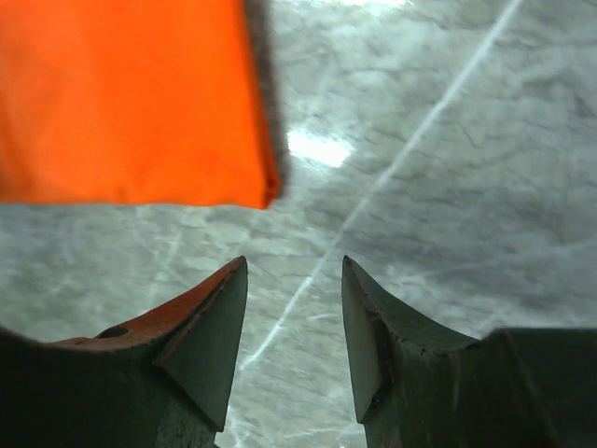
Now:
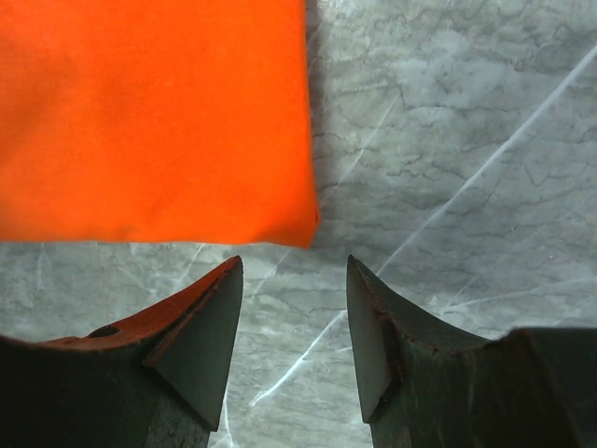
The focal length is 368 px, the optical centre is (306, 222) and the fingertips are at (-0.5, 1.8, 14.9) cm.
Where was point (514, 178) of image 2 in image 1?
[453, 140]
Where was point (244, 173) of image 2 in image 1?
[208, 139]
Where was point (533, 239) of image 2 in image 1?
[481, 205]
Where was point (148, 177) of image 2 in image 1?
[135, 144]
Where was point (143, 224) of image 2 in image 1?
[133, 186]
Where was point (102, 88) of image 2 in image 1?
[98, 68]
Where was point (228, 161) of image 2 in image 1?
[194, 129]
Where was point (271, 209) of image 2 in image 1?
[236, 174]
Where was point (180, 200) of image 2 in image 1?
[160, 164]
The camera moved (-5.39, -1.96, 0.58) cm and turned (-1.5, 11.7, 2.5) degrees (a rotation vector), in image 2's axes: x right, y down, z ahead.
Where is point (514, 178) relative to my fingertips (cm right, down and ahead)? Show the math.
Same point in image 1: (453, 140)
Lens distortion: small
Without the rotation = (453, 140) rotated by (1.5, -11.7, -2.5) degrees = (368, 130)
Disparity in x = 368 - 514 = -146 px
Pixels from centre = 368 - 306 = 62 px
Depth = (focal length × move right - pixels from centre × move ahead) / disparity = (368 × (-5.39) - 62 × 0.58) / (-146) = (-1983.52 - 35.96) / (-146) = -2019.48 / (-146) = 13.8 cm
Right of the camera = (x - centre x) × depth / focal length = (514 - 306) × 13.8 / 368 = 7.8 cm
Down from the camera = (y - centre y) × depth / focal length = (178 - 222) × 13.8 / 368 = -1.7 cm
From the fingertips = (right, down, depth) - fingertips = (7.8, -1.7, 13.8) - (-0.5, 1.8, 14.9) = (8.3, -3.5, -1.1) cm
Would closing now pinch that exact spot? no
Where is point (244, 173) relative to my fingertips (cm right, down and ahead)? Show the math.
Same point in image 1: (208, 139)
Lens distortion: small
Without the rotation = (208, 139) rotated by (1.5, -11.7, -2.5) degrees = (116, 128)
Disparity in x = 116 - 244 = -128 px
Pixels from centre = 116 - 306 = -190 px
Depth = (focal length × move right - pixels from centre × move ahead) / disparity = (368 × (-5.39) - (-190) × 0.58) / (-128) = (-1983.52 - (-110.2)) / (-128) = -1873.32 / (-128) = 14.6 cm
Right of the camera = (x - centre x) × depth / focal length = (244 - 306) × 14.6 / 368 = -2.5 cm
Down from the camera = (y - centre y) × depth / focal length = (173 - 222) × 14.6 / 368 = -1.9 cm
From the fingertips = (right, down, depth) - fingertips = (-2.5, -1.9, 14.6) - (-0.5, 1.8, 14.9) = (-2.0, -3.7, -0.3) cm
Would closing now pinch that exact spot? no
